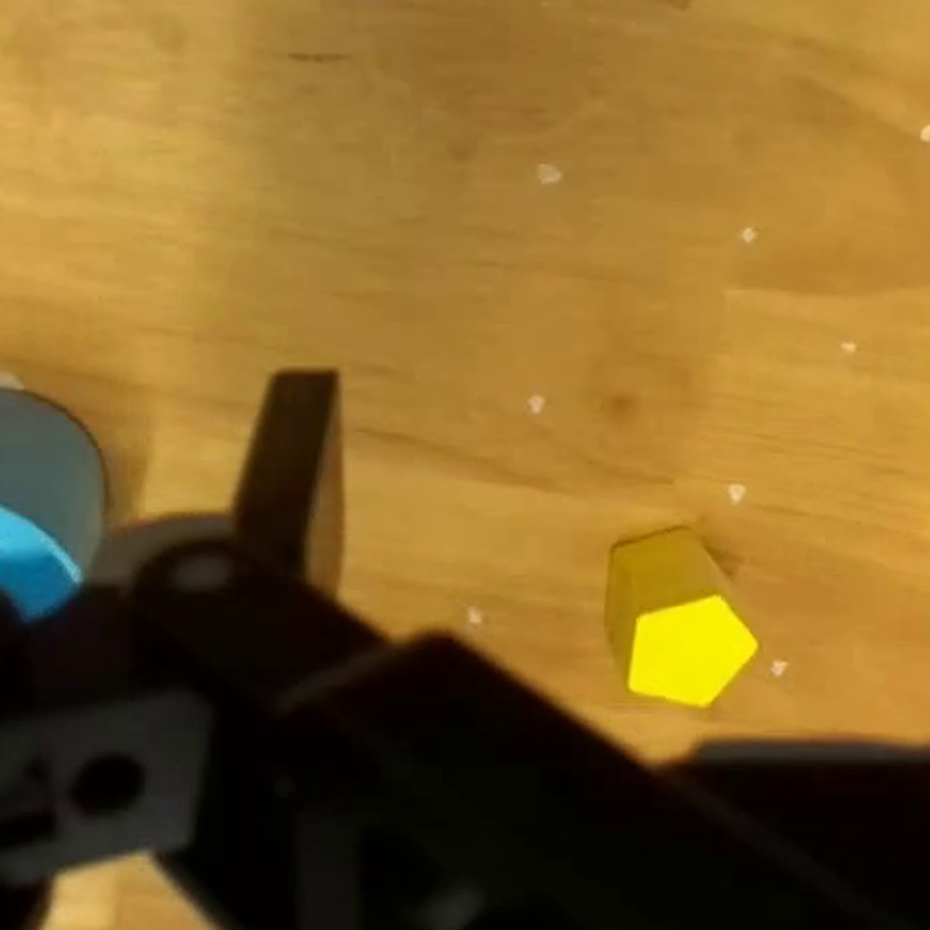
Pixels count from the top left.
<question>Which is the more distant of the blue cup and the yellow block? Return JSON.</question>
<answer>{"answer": "yellow block"}</answer>
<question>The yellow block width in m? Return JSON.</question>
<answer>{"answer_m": 0.043}</answer>
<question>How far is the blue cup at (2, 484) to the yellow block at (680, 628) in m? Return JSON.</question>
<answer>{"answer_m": 0.207}</answer>
